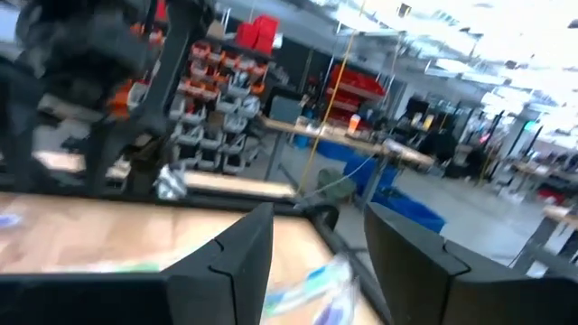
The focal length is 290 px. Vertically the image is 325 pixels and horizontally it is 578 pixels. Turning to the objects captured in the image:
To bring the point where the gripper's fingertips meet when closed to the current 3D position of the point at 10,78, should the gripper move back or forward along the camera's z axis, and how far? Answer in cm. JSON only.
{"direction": "forward", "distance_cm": 9.4}

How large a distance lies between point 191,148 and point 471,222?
3584 mm

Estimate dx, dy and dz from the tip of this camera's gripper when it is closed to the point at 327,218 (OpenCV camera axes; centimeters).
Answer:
(8.2, 11.7, 61.5)

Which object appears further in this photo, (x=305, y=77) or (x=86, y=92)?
(x=305, y=77)

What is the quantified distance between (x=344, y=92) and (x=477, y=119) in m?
2.54

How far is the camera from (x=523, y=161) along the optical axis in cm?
501.0

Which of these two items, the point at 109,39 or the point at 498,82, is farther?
the point at 498,82

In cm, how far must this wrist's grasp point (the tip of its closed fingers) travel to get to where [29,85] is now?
24.1

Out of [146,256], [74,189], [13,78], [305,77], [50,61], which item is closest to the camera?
[13,78]

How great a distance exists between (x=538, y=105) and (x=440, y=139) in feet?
5.39

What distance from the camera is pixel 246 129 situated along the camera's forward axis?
219.6cm

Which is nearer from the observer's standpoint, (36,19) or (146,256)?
(36,19)

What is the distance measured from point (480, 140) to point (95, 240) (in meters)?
6.03

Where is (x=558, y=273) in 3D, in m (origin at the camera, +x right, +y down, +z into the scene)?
(1.840, 0.752, 1.983)

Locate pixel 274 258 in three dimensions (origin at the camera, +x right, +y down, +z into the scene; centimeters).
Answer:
(-2.9, 17.0, 52.2)

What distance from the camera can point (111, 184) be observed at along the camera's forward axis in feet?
1.80

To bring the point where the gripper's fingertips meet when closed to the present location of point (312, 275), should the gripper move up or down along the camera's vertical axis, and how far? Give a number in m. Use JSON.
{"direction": "down", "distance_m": 0.177}

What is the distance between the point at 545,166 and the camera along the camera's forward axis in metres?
4.89

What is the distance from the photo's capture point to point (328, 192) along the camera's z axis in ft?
9.79

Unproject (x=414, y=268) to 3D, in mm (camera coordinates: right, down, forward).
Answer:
(31, 26, 71)

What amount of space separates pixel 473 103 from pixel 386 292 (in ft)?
19.74

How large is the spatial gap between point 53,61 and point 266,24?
1.96 m

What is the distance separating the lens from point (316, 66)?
178.94 inches

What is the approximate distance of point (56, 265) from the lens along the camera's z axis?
368 millimetres

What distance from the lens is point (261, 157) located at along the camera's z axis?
11.273ft

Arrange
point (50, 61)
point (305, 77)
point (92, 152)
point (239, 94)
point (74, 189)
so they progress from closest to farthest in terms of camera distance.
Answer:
point (50, 61) → point (92, 152) → point (74, 189) → point (239, 94) → point (305, 77)

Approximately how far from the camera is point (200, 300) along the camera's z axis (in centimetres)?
4.3
